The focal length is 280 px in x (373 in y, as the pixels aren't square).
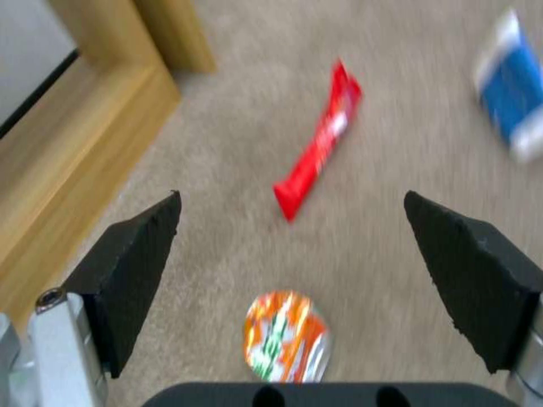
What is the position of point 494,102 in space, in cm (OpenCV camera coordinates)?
(30.9, -10.6, 37.5)

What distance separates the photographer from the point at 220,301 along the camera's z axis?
417 millimetres

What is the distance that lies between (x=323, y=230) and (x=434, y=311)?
6.24 inches

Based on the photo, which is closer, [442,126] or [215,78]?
[442,126]

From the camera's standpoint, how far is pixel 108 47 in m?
0.674

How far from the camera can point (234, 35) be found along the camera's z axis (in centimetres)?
77.3

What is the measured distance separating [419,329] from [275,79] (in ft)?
1.533

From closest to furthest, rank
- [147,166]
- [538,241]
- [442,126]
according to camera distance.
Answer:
[538,241] → [442,126] → [147,166]

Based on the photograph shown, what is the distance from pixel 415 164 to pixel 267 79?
1.167 ft

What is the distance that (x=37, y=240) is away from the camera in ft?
1.660

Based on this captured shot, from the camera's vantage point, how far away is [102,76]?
69.0cm

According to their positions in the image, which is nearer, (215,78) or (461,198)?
(461,198)

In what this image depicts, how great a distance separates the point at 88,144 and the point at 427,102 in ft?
2.114

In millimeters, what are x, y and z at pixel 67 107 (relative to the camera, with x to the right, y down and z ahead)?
(-503, -180, 666)

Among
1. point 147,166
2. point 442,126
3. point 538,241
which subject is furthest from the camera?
point 147,166

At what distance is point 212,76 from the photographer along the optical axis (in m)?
0.712

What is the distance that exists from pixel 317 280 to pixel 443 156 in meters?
0.227

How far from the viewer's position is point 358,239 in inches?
15.12

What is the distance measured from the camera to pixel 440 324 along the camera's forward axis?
0.306m

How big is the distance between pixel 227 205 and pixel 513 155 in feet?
1.408

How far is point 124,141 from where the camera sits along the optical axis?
60.3cm

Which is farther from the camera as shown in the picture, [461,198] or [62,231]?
[62,231]

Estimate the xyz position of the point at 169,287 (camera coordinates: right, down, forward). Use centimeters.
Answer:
(-17.2, 10.5, 46.0)
